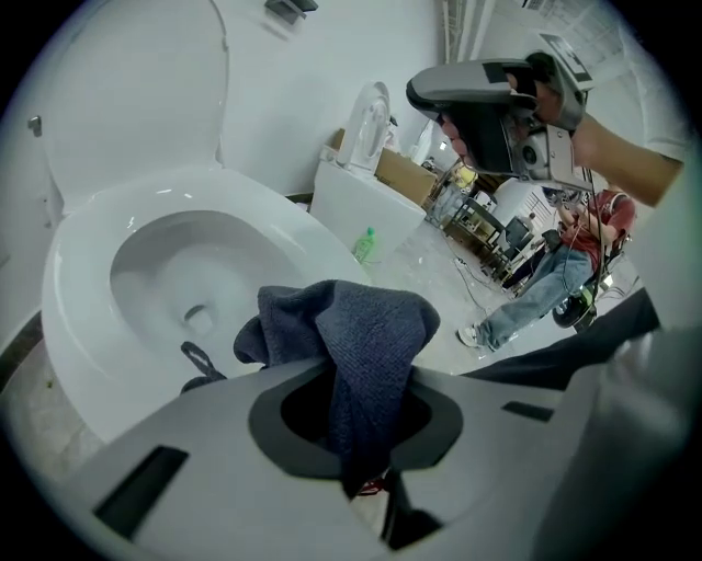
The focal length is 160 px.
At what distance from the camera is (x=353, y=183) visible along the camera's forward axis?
79.4 cm

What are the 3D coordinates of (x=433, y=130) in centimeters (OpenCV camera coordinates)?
(244.2, -428.3, 362.6)

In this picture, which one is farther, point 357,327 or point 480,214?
point 480,214

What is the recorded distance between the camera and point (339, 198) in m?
0.872

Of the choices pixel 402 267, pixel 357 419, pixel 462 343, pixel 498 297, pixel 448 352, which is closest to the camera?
pixel 357 419

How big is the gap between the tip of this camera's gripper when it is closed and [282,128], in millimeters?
1061

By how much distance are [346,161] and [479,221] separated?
3.614m

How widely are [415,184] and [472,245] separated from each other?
308.3 cm

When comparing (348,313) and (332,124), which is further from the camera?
(332,124)

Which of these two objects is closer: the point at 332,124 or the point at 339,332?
the point at 339,332

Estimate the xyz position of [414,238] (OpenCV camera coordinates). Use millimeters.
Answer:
(743, -446, 1847)

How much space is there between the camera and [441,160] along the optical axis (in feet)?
12.939

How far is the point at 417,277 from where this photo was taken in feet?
3.887

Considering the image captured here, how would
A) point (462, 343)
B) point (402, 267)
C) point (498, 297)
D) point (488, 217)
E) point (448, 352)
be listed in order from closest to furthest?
1. point (448, 352)
2. point (462, 343)
3. point (402, 267)
4. point (498, 297)
5. point (488, 217)

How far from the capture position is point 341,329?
8.7cm

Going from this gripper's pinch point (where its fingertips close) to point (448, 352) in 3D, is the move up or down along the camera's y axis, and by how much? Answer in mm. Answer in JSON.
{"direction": "down", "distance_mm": 353}

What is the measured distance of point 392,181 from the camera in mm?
1053

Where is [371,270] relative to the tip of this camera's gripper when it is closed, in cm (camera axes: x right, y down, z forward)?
(11.8, -9.2, 89.3)

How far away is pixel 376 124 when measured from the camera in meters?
0.783

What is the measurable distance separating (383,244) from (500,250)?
10.997 ft

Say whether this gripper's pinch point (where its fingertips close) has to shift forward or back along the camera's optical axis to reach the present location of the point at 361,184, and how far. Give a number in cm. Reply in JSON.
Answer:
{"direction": "forward", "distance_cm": 67.0}

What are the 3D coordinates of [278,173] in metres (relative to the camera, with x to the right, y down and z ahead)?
(-0.437, -0.621, 0.861)

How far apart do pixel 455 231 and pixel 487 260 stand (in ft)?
2.993

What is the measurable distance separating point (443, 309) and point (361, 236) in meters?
0.739

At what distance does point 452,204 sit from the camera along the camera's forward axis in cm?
303.0

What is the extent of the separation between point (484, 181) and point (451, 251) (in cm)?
331.4

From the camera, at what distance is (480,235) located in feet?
10.051
